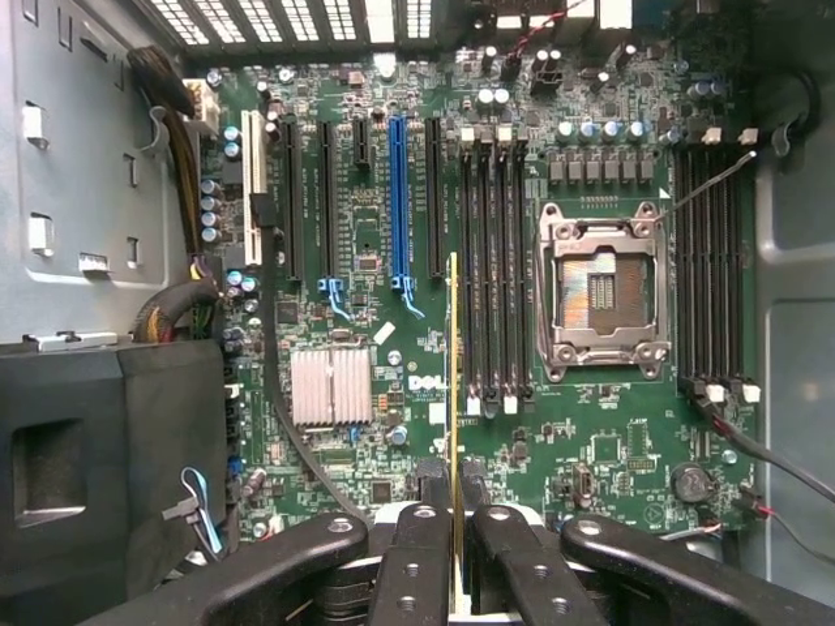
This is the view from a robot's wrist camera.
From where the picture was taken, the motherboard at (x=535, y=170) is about 301 millimetres away.
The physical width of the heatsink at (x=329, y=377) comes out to 45 millimetres.
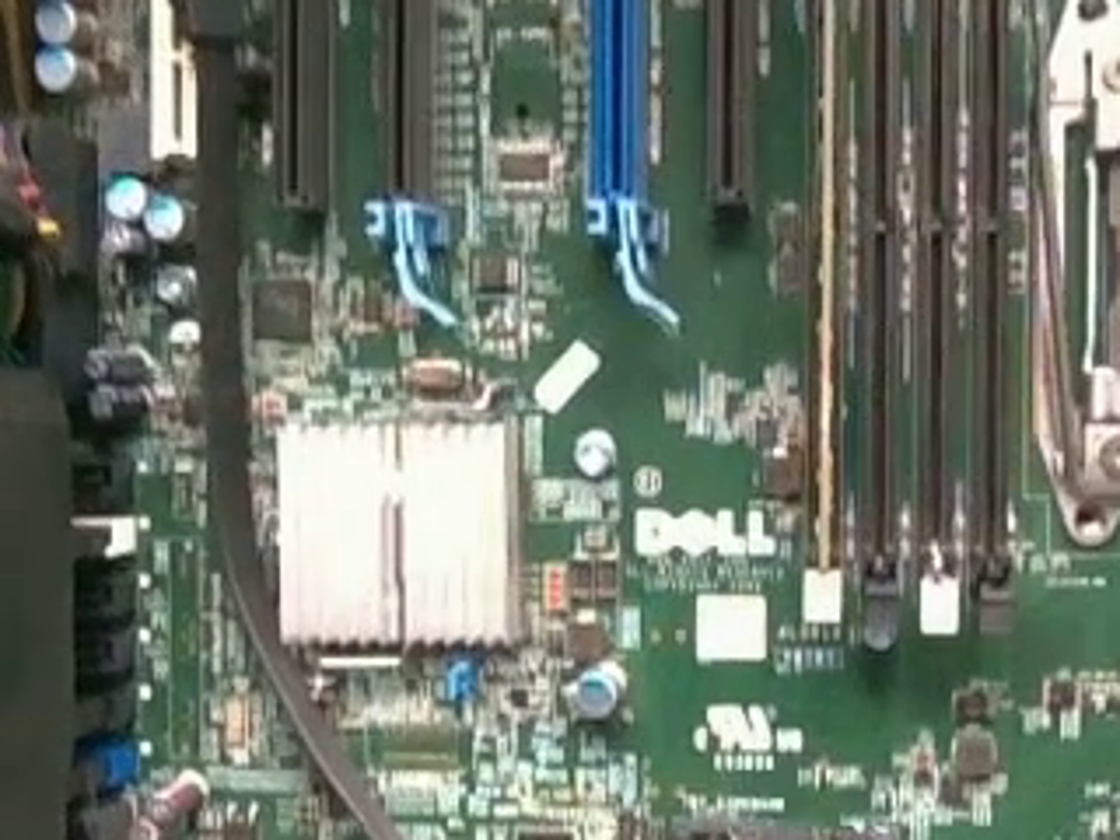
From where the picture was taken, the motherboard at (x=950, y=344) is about 259 millimetres away.
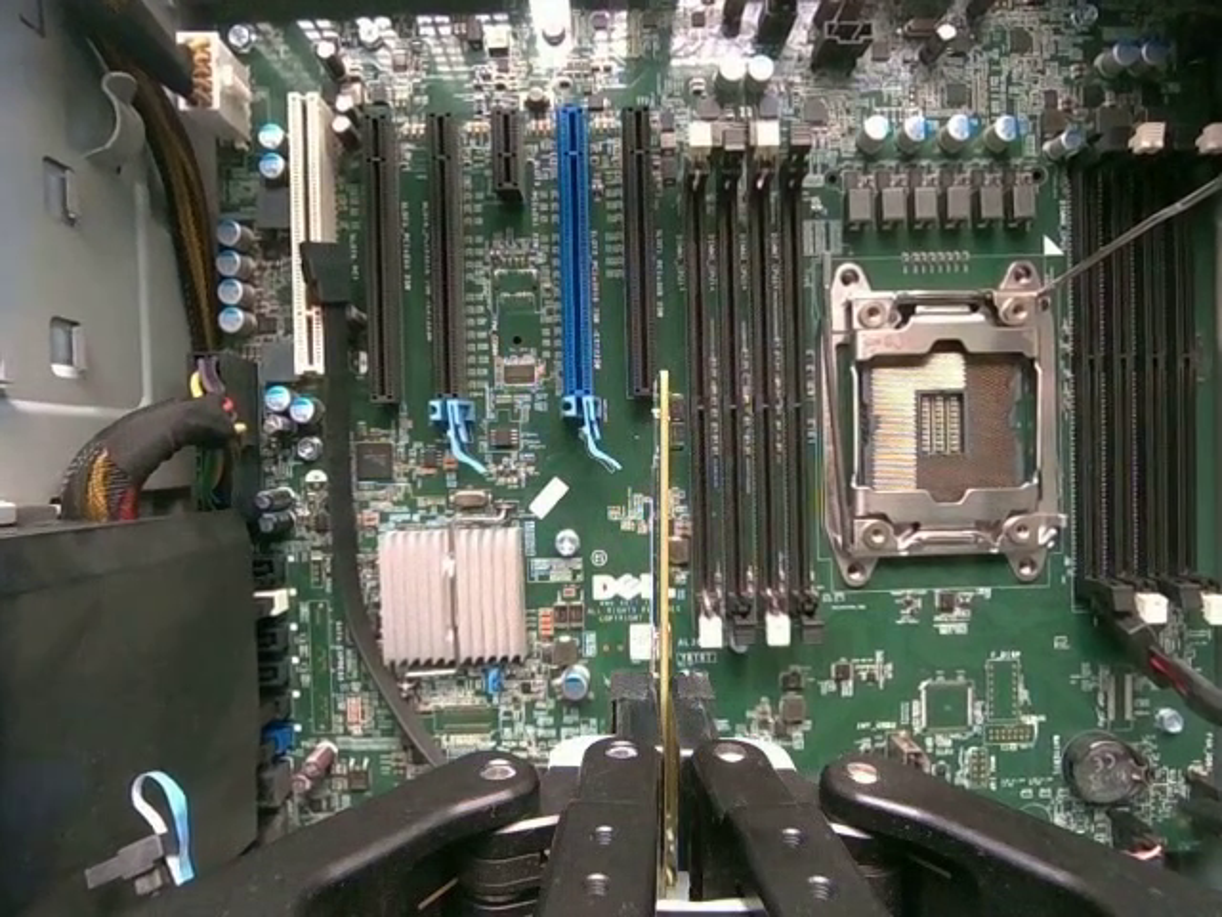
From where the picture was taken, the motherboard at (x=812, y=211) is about 244 millimetres away.
